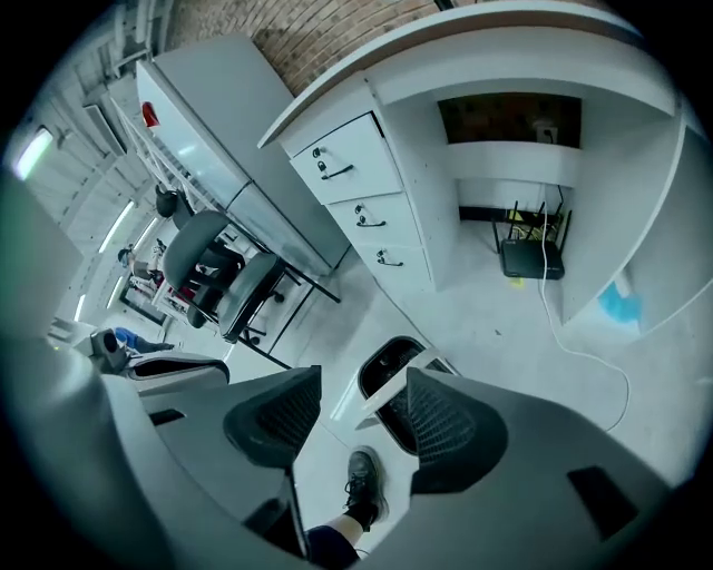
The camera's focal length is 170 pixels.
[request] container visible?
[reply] yes
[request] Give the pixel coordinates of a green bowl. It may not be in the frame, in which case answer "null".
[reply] null
